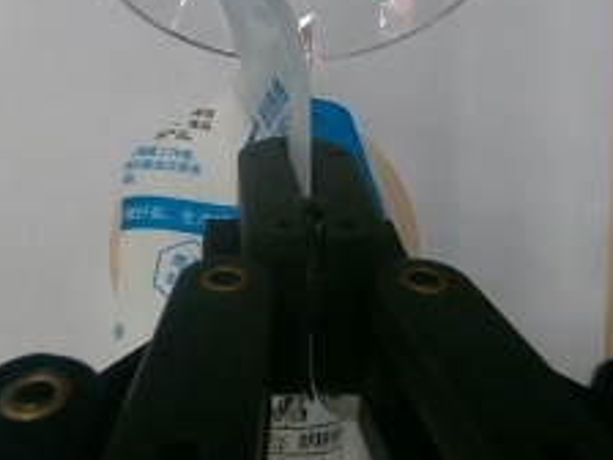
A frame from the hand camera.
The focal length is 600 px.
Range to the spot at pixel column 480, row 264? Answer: 0.253 metres
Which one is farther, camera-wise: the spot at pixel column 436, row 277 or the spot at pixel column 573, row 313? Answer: the spot at pixel column 573, row 313
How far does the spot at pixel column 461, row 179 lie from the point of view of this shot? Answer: 0.257 metres
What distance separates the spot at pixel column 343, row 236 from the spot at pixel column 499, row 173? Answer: 0.189 metres
